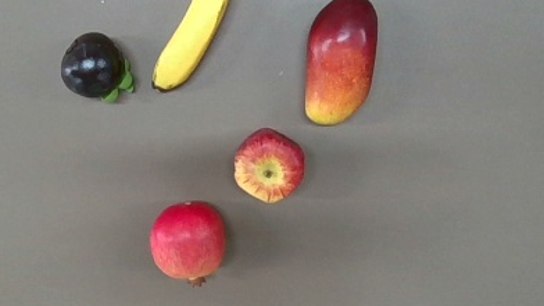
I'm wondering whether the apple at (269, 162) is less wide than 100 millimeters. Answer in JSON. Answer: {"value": true}
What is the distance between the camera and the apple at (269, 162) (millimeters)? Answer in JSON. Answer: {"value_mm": 509}
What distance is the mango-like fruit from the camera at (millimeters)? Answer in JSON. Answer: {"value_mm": 481}
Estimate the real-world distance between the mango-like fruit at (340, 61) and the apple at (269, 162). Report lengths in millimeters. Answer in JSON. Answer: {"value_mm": 112}
